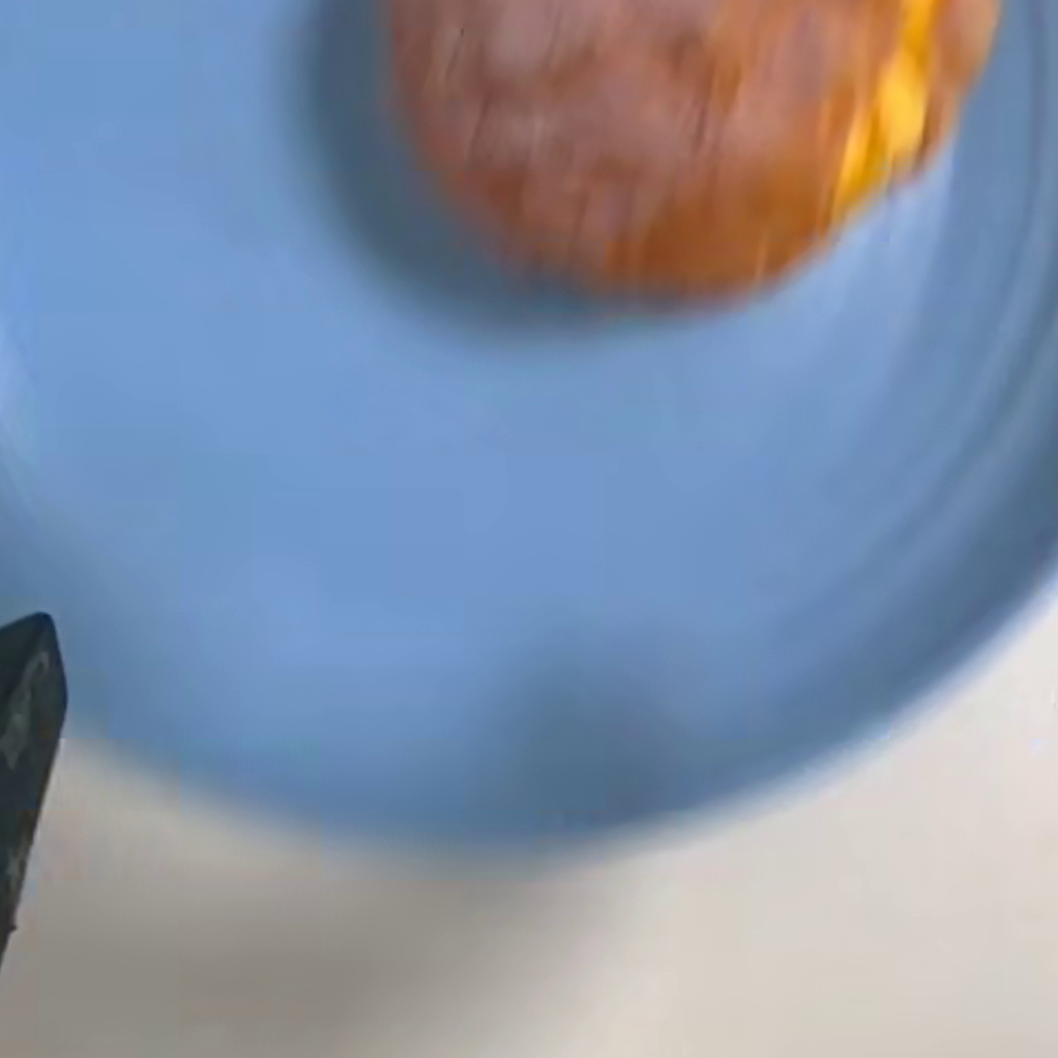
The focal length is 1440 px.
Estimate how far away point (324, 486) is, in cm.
22.3
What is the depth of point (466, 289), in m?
0.213
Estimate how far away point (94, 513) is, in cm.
21.8
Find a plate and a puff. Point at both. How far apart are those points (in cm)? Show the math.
Plate: pixel (198, 551), depth ~ 22.1 cm
Puff: pixel (664, 85), depth ~ 15.8 cm
Difference in the image plane ~ 7.7 cm
Depth difference = 22.1 - 15.8 = 6.3 cm
Distance = sqrt(difference in the image plane**2 + depth difference**2) = sqrt(7.7**2 + 6.3**2) = 9.9 cm
